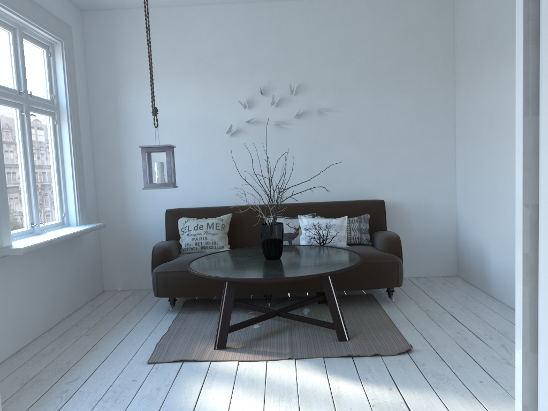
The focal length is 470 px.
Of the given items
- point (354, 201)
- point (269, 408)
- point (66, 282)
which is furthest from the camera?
point (354, 201)

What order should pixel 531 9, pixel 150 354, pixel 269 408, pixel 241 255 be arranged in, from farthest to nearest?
pixel 241 255 → pixel 150 354 → pixel 269 408 → pixel 531 9

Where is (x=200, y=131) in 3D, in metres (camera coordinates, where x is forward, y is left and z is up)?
(4.77, 0.74, 0.83)

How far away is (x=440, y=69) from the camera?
185 inches

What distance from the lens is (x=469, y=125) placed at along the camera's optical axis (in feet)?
14.5

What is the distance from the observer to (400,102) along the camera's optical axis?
4.73 meters

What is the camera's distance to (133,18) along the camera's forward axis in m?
4.67

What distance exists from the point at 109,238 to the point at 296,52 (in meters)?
2.66

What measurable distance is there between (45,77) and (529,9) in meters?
3.96

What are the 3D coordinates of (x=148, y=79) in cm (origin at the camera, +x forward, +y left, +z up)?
(472, 125, 134)

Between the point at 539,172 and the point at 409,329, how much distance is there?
2485mm

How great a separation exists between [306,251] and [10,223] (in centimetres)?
215

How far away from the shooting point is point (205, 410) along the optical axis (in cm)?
235

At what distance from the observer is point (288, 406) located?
2.35 meters

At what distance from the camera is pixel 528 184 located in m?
1.09

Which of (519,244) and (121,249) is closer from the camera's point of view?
(519,244)

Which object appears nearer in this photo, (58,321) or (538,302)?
(538,302)

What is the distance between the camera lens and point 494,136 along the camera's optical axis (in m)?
3.91

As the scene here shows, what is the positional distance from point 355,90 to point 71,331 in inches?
132

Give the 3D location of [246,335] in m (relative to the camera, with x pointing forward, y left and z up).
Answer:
(3.38, 0.20, -0.86)

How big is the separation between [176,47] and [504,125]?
3092 mm

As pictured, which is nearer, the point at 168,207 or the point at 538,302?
the point at 538,302

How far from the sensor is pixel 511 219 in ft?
12.1
